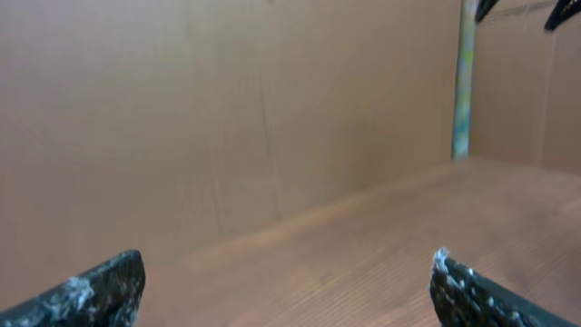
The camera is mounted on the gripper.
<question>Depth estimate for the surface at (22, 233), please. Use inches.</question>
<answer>20.2 inches</answer>
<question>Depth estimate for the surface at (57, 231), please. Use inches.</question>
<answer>21.1 inches</answer>
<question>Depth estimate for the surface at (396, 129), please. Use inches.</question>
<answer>34.5 inches</answer>
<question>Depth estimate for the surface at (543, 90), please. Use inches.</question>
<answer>31.6 inches</answer>
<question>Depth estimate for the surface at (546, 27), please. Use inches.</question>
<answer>17.0 inches</answer>
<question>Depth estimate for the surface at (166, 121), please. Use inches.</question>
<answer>23.0 inches</answer>
